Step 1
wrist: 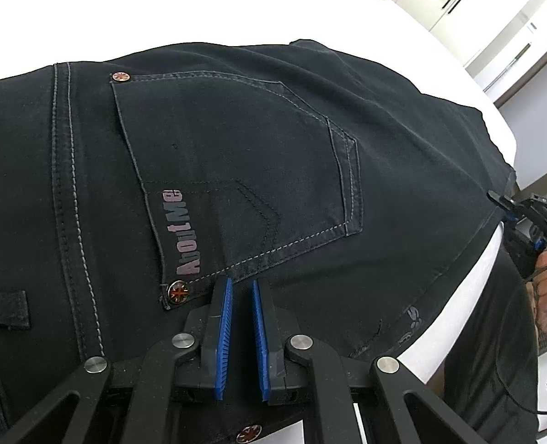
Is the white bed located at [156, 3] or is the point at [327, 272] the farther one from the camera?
white bed located at [156, 3]
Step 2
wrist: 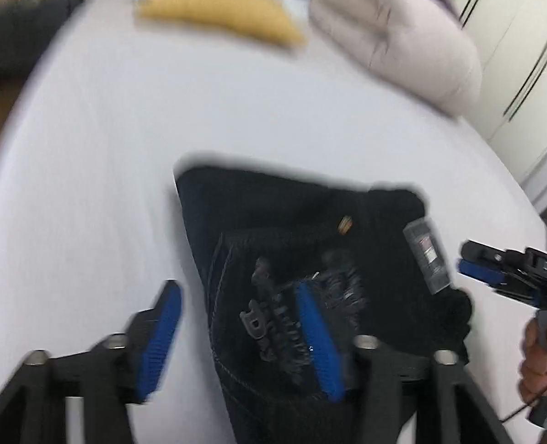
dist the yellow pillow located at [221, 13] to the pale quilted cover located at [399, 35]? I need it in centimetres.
50.6
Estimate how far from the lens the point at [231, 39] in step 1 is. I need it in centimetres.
26.4
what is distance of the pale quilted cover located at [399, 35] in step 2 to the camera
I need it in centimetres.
60.8
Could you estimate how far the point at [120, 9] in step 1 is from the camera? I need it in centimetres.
22.7
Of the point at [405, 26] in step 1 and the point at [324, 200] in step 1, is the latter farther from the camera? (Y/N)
N
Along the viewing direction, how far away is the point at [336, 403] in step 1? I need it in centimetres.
5.6
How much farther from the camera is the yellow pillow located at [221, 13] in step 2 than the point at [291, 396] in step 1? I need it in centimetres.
36.4
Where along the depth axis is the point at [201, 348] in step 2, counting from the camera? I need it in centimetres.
14.1
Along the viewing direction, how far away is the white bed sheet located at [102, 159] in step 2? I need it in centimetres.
18.8
